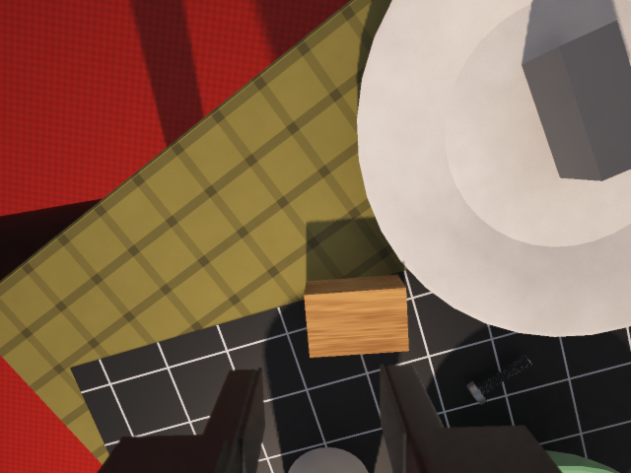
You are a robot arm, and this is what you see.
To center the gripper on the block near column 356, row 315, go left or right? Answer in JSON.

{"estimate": "right"}

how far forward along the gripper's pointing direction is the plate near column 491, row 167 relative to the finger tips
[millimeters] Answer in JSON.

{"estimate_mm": 171}

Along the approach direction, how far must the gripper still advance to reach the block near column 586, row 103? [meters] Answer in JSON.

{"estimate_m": 0.130}

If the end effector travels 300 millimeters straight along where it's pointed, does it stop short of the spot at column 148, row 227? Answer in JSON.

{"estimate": false}

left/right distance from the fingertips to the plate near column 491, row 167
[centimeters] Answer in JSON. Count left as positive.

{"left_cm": -11.0}

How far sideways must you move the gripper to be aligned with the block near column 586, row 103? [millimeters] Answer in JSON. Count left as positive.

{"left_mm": -139}

